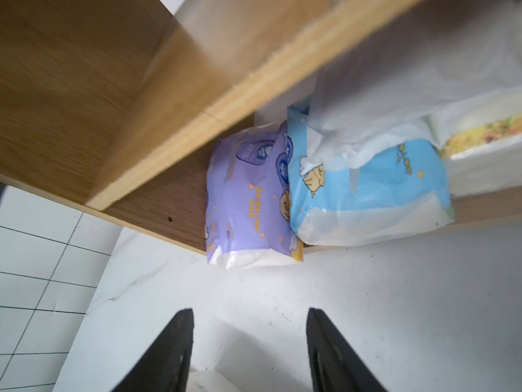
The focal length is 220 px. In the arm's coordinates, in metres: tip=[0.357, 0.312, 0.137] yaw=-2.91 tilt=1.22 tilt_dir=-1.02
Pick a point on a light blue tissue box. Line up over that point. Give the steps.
Light blue tissue box: at (368, 190)
Where the gripper would land: (349, 344)
Gap right in the picture ≈ 0.054 m
Gap up in the picture ≈ 0.068 m
Picture right, in the arm's axes = (cos(yaw), sin(yaw)) = (cos(-2.91), sin(-2.91)) = (-0.973, -0.230)
Picture up, in the arm's axes = (-sin(yaw), cos(yaw)) = (0.230, -0.973)
Move = gap right * picture right + gap up * picture up = 0.054 * (-0.973, -0.230) + 0.068 * (0.230, -0.973) = (-0.037, -0.079) m
Target = tip + move = (0.357, 0.312) + (-0.037, -0.079) = (0.320, 0.233) m
Distance to move = sqrt((-0.037)^2 + (-0.079)^2) = 0.087 m
Lined up before the move (within 0.02 m)? 0.087 >= 0.02, so no
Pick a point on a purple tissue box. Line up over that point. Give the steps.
Purple tissue box: at (250, 193)
Where the gripper would land: (349, 344)
Gap right in the picture ≈ -0.036 m
Gap up in the picture ≈ 0.104 m
Picture right, in the arm's axes = (cos(yaw), sin(yaw)) = (cos(-2.91), sin(-2.91)) = (-0.973, -0.230)
Picture up, in the arm's axes = (-sin(yaw), cos(yaw)) = (0.230, -0.973)
Move = gap right * picture right + gap up * picture up = -0.036 * (-0.973, -0.230) + 0.104 * (0.230, -0.973) = (0.059, -0.093) m
Target = tip + move = (0.357, 0.312) + (0.059, -0.093) = (0.416, 0.219) m
Distance to move = sqrt(0.059^2 + (-0.093)^2) = 0.110 m
Lined up before the move (within 0.02 m)? 0.110 >= 0.02, so no
